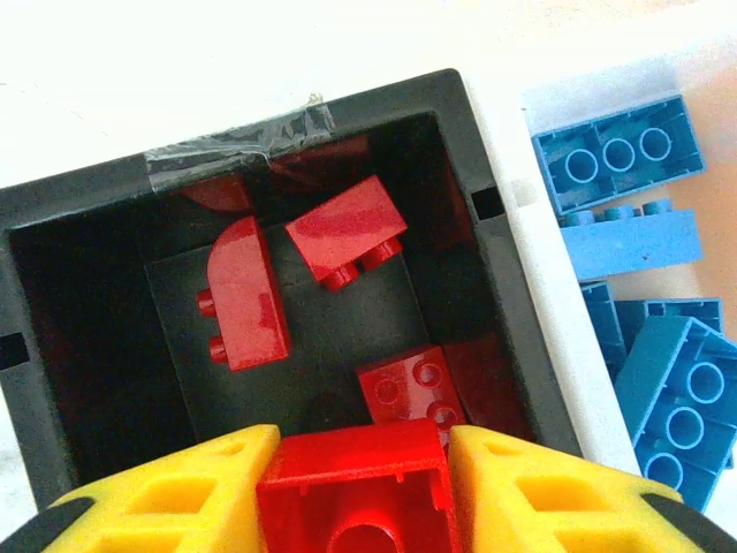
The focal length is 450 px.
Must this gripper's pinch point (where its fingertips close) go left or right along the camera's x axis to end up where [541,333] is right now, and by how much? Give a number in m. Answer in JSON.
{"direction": "right", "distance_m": 0.042}

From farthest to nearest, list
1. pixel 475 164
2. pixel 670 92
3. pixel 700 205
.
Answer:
pixel 700 205 → pixel 670 92 → pixel 475 164

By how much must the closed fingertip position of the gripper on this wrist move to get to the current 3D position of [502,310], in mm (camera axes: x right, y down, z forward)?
(33, -27, 15)

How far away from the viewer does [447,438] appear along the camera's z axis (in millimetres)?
159

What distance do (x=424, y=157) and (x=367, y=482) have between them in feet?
0.265

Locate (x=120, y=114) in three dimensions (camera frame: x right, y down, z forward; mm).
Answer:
(-96, -65, 178)

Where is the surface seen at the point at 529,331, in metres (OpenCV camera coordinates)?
(0.040, 0.013, 0.108)

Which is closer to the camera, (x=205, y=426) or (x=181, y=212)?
(x=181, y=212)

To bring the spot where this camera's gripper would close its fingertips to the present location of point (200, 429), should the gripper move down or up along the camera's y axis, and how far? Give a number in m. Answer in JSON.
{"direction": "down", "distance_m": 0.022}

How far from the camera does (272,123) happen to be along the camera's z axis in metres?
0.104

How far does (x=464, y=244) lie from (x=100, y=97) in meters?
0.157

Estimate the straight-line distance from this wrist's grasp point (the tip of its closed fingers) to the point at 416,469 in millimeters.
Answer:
19

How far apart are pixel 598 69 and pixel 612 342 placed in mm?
94

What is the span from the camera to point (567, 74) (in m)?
0.113

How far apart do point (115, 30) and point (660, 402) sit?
0.789ft

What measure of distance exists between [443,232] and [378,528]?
7.7 cm

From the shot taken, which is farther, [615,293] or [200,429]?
[615,293]

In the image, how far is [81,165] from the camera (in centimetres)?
17.5

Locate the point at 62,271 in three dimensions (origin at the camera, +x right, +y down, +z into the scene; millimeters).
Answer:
(-76, -2, 113)

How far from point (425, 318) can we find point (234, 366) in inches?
2.90

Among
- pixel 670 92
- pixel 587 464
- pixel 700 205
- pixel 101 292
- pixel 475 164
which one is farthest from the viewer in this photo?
pixel 700 205

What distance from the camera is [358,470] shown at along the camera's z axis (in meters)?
0.076

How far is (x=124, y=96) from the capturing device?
0.178 meters

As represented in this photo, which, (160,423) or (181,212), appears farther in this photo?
(160,423)

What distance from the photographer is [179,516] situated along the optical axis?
58 millimetres

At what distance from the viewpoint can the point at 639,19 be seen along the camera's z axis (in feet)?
0.378

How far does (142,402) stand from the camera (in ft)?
0.448
